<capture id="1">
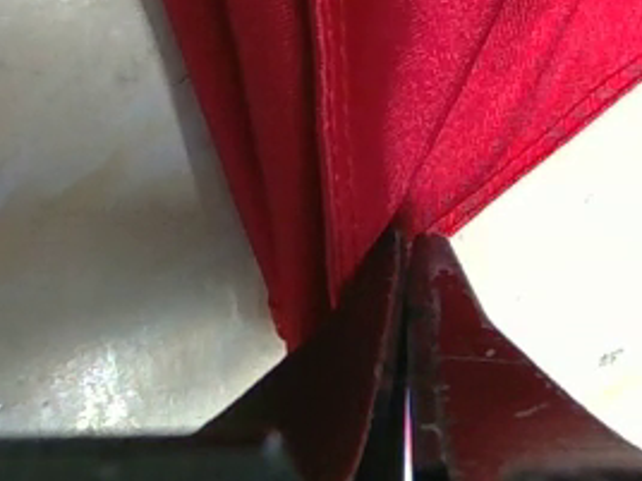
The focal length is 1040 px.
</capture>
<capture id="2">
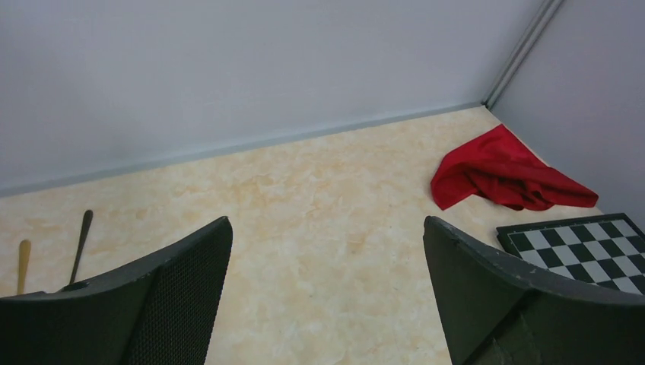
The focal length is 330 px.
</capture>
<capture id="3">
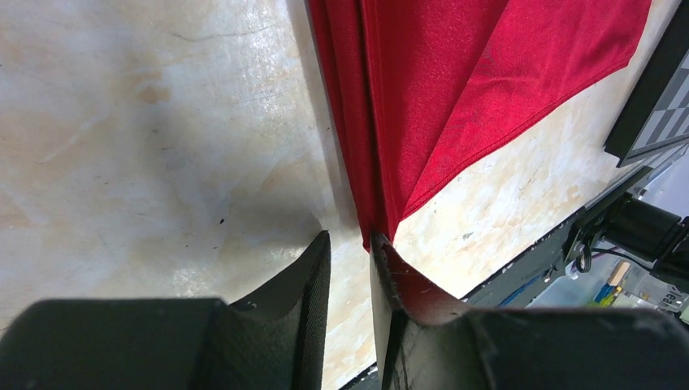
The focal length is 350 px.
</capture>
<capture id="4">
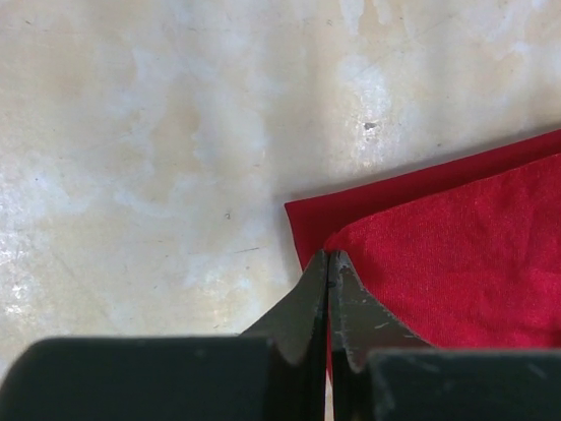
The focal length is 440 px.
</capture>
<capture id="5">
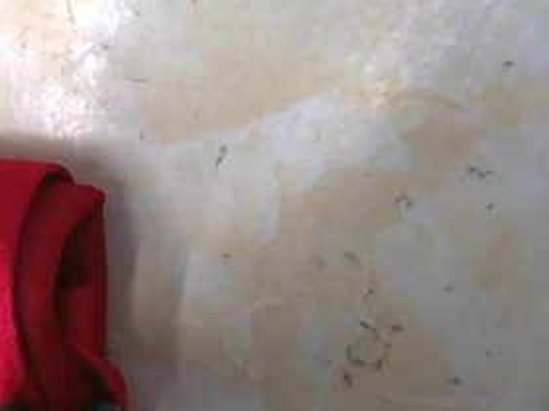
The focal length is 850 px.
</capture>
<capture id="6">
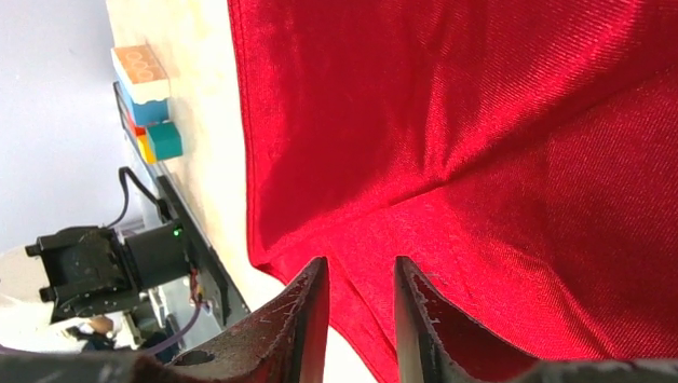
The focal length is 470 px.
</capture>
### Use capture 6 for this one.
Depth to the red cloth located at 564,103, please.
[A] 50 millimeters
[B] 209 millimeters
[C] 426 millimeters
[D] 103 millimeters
D

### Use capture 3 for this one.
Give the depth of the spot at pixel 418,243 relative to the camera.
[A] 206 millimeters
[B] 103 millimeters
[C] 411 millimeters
A

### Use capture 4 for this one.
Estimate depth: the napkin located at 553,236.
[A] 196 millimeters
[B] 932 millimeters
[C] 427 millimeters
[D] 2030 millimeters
A

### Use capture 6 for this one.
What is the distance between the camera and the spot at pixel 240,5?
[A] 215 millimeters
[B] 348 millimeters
A

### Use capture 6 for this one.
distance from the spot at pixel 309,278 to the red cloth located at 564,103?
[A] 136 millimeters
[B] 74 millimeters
B

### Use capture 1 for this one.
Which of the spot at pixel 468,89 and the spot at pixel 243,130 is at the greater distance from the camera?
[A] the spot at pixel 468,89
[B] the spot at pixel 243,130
A

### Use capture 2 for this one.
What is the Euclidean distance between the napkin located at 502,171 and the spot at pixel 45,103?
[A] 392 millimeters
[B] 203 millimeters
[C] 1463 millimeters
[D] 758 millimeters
D

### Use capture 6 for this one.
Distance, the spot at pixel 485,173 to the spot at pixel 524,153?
15 millimeters

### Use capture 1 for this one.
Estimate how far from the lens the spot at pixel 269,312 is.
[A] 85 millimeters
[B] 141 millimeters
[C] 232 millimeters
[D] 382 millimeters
B

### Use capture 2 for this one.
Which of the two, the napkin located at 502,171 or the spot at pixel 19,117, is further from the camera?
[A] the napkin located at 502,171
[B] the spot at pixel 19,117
A

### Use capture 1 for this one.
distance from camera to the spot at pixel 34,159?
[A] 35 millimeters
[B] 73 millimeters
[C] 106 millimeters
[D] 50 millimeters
C

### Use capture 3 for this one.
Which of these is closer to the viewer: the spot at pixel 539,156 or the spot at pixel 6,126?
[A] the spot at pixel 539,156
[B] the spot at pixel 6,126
B

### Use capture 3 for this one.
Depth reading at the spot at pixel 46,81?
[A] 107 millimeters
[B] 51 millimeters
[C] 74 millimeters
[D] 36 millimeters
C

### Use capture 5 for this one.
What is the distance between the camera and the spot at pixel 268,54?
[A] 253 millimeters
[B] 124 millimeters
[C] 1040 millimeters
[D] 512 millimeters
B

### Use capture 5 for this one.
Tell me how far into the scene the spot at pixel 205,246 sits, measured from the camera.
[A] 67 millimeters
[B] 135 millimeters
B

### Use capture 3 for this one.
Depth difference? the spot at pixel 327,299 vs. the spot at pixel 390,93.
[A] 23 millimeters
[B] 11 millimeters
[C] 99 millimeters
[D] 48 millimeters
A

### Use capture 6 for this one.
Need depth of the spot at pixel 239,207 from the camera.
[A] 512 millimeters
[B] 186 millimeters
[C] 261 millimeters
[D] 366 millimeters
D

